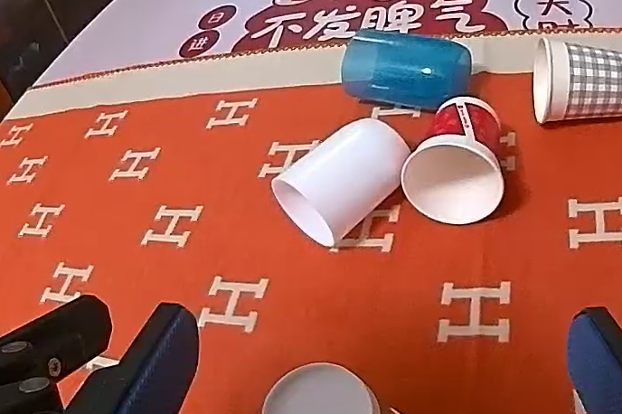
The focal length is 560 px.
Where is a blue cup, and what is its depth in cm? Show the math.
Location: (406, 70)
Opposite edges: (341, 63), (471, 79)
Size in the image = √((471 − 341)² + (79 − 63)²) = 131 px
Actual size ≈ 11.9 cm
Depth = focal length × actual size ÷ size in the image = 560 × 11.9 ÷ 131 = 50.9 cm
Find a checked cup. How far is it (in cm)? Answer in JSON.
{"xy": [589, 83], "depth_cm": 42.7}
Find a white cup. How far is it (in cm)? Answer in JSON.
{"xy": [341, 181], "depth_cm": 40.1}
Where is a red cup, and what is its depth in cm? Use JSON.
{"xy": [456, 163], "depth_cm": 39.4}
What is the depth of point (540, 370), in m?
0.32
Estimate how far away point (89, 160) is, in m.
0.57
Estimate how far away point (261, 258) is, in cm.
42.7
